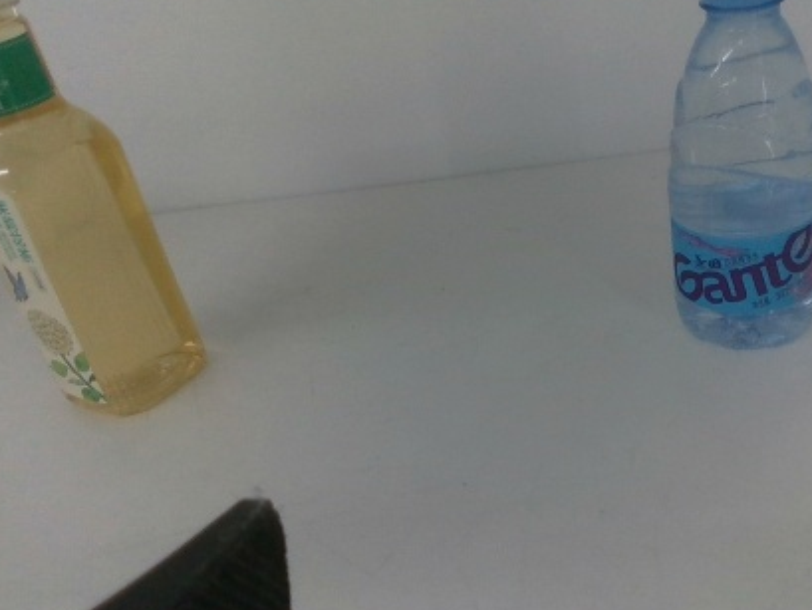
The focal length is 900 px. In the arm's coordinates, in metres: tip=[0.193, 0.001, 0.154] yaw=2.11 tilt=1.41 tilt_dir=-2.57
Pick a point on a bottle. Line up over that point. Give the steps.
Bottle: pixel (42, 177)
Spot straight below the gripper: below the picture
Gap right in the picture ≈ -0.205 m
Gap up in the picture ≈ 0.267 m
Picture right, in the arm's axes = (cos(yaw), sin(yaw)) = (cos(2.11), sin(2.11)) = (-0.513, 0.858)
Picture up, in the arm's axes = (-sin(yaw), cos(yaw)) = (-0.858, -0.513)
Move = gap right × picture right + gap up × picture up = -0.205 × (-0.513, 0.858) + 0.267 × (-0.858, -0.513) = (-0.124, -0.313) m
Target = tip + move = (0.193, 0.001) + (-0.124, -0.313) = (0.069, -0.312) m
Length of the move = √((-0.124)² + (-0.313)²) = 0.337 m
Lined up before moving (within 0.02 m)? 0.337 ≥ 0.02, so no
